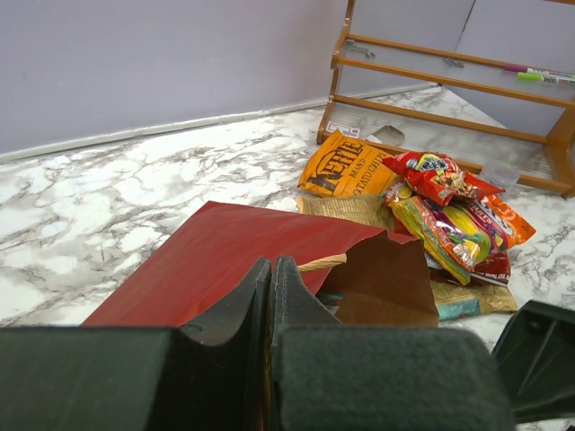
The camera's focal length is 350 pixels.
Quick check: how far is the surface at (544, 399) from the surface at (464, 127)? approximately 71.2 cm
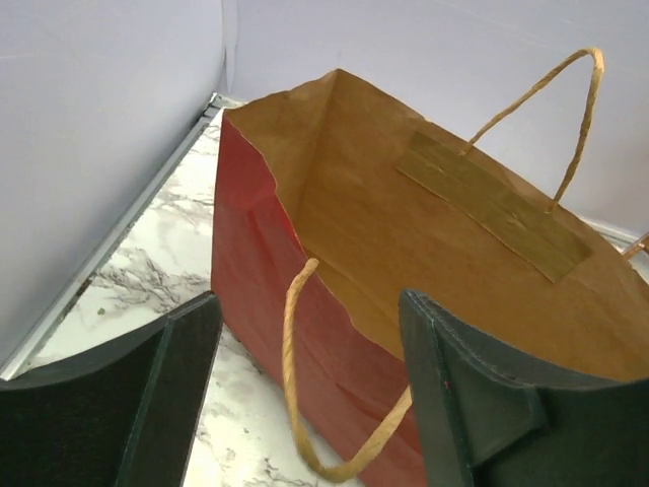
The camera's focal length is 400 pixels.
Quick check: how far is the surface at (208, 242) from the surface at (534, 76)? approximately 50.3 cm
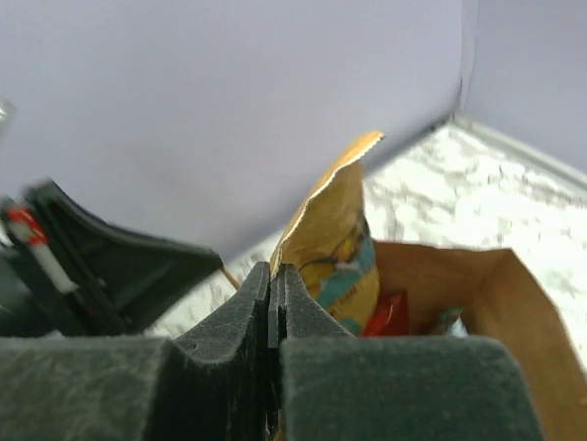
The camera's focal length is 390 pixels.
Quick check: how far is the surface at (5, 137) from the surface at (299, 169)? approximately 42.2 cm
